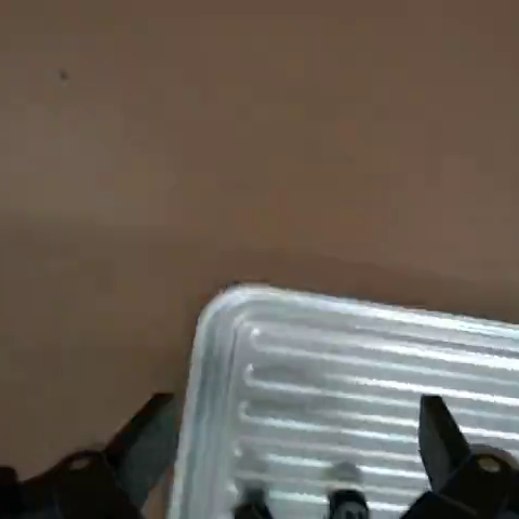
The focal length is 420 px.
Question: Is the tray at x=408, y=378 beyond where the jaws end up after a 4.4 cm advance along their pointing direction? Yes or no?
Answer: yes

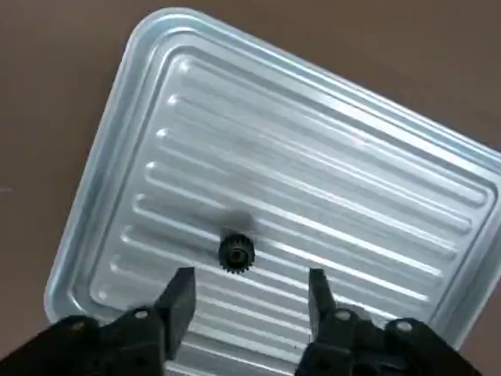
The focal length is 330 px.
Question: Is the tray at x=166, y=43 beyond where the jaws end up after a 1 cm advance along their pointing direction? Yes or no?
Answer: yes

